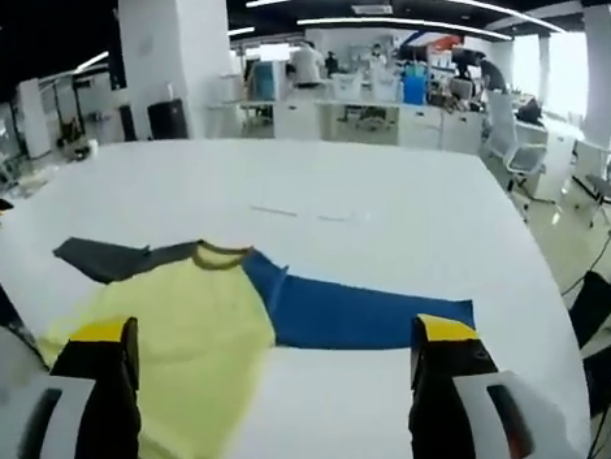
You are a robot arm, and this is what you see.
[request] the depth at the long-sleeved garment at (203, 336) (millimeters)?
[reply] Somewhere near 369 mm.
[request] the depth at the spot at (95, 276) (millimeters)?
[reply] Somewhere near 461 mm.
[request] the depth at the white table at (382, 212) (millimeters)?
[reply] Somewhere near 657 mm.
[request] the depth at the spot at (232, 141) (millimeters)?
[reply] Somewhere near 1238 mm.
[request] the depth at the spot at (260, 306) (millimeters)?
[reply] Somewhere near 423 mm.
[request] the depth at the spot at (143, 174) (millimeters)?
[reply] Somewhere near 943 mm.
